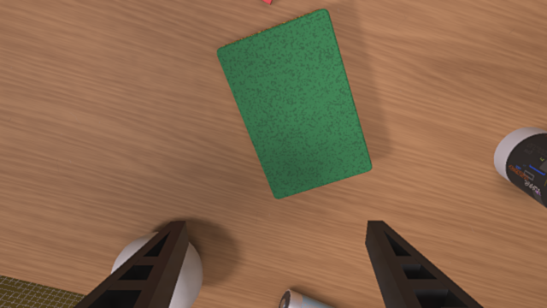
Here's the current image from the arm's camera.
Depth-wise, along the approach, the sponge lies in front of the fingers by 12 cm.
The straight-line distance between the gripper tips and the surface at (446,117) is 19 cm.
The surface at (522,42) is located 23 cm from the end effector's fingertips.
The move that takes the tool tip to the surface at (367,7), in its own frame, is 6 cm right, 7 cm up and 15 cm forward.
